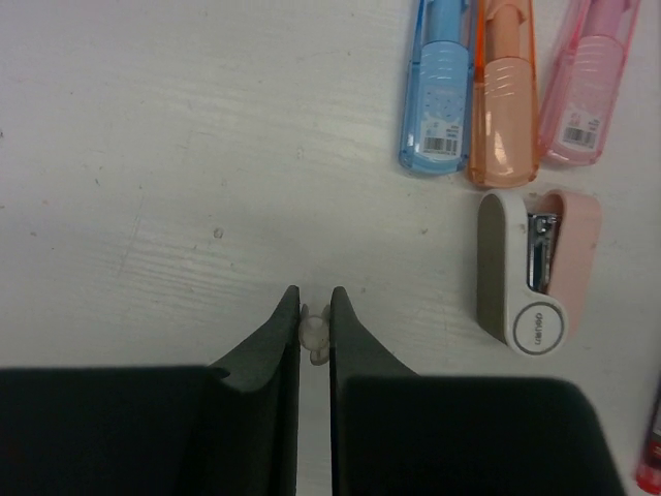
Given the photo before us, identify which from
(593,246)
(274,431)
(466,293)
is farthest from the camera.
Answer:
(466,293)

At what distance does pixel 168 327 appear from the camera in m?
0.168

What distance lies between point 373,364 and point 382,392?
5.1cm

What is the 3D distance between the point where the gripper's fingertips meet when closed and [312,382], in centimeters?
4.2

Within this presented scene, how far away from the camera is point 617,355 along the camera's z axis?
0.183 m

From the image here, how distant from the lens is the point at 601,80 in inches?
6.15

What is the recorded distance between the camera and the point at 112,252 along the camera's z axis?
164 mm

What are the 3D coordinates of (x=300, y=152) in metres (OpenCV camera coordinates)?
(-0.015, -0.040, 0.164)

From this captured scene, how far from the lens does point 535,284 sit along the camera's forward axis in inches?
5.97

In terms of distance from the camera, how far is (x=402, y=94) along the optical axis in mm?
164

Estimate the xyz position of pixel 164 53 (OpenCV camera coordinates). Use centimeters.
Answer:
(-6.8, -7.8, 15.7)

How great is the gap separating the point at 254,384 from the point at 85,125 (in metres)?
0.143

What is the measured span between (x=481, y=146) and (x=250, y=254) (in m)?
0.102

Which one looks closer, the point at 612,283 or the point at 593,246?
the point at 593,246

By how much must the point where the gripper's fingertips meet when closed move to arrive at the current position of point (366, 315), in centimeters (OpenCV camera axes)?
(2.1, 0.3, 2.5)

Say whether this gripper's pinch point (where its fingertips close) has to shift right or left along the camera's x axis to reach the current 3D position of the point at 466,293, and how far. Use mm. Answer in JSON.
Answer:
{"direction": "right", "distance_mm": 64}

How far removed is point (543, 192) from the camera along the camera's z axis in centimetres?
16.9

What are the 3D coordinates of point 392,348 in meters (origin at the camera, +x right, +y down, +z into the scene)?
(0.024, 0.043, 0.176)

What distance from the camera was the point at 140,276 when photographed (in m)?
0.165

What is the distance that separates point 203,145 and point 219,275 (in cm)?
5.3

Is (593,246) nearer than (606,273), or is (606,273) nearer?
(593,246)

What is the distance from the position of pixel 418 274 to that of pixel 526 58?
0.094 meters

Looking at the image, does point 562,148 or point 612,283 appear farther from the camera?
point 612,283

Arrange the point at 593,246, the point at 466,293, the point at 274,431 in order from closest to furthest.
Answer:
1. the point at 274,431
2. the point at 593,246
3. the point at 466,293

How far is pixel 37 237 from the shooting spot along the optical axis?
161 mm

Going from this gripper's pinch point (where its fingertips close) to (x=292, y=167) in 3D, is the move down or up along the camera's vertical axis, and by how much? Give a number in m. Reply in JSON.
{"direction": "up", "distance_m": 0.058}

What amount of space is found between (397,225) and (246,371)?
0.106 meters
